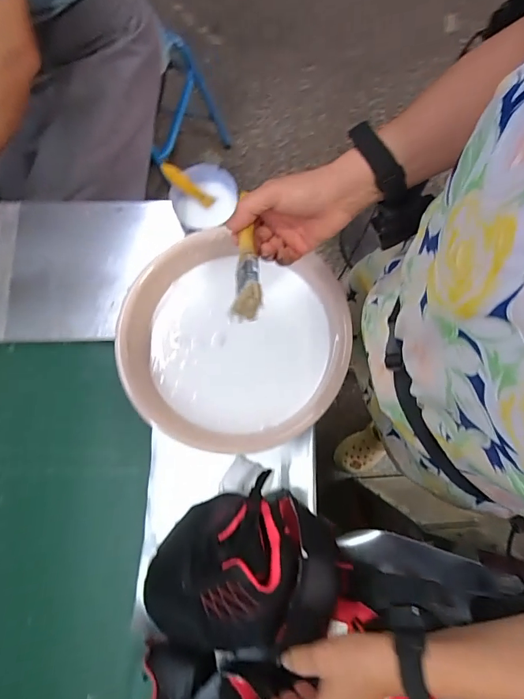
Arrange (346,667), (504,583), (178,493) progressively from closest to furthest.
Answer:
(346,667) → (504,583) → (178,493)

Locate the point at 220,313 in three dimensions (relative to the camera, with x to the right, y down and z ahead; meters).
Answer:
(-0.060, -0.055, 0.641)

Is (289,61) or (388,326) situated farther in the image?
(289,61)

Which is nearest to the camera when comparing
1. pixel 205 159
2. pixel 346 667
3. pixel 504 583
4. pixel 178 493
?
pixel 346 667

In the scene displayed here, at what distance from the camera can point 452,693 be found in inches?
13.76

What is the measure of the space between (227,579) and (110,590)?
0.283 meters

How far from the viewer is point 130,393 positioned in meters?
0.558

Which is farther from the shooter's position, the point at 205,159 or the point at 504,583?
the point at 205,159

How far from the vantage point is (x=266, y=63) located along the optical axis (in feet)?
5.523

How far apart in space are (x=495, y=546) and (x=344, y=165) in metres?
0.563

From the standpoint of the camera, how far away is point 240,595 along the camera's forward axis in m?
0.519

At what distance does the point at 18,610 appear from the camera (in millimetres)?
693

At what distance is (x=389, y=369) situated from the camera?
432 millimetres

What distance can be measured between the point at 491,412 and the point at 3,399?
75.0cm

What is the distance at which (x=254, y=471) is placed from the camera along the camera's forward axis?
66.2 cm

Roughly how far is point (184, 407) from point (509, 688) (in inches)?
18.01

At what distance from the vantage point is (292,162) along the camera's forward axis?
159.4cm

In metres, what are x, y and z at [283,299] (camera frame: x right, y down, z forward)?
(0.036, -0.078, 0.646)

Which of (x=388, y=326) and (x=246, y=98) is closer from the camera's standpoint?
(x=388, y=326)

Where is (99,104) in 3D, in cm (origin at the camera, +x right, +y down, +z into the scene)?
(-31.4, -48.2, 84.4)

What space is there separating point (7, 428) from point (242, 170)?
120.3 centimetres

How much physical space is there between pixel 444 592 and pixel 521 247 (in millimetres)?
530

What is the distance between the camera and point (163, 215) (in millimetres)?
760
